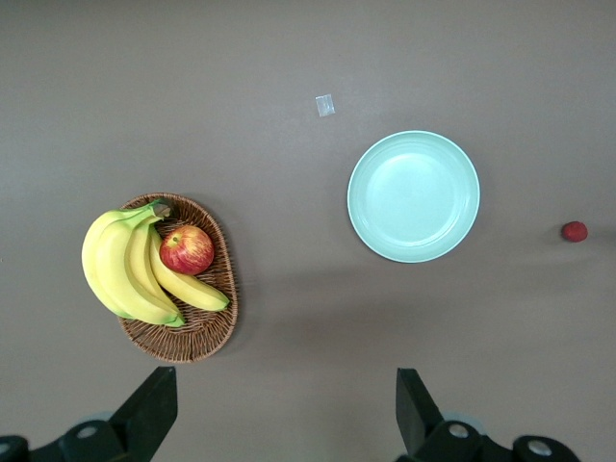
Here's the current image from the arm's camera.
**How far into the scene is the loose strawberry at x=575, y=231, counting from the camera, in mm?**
approx. 554 millimetres

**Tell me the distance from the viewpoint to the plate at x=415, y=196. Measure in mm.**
approx. 574 millimetres

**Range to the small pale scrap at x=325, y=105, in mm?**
approx. 567 millimetres

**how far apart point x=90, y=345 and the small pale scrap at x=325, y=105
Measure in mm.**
approx. 568 millimetres

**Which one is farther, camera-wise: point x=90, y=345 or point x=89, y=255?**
point x=90, y=345

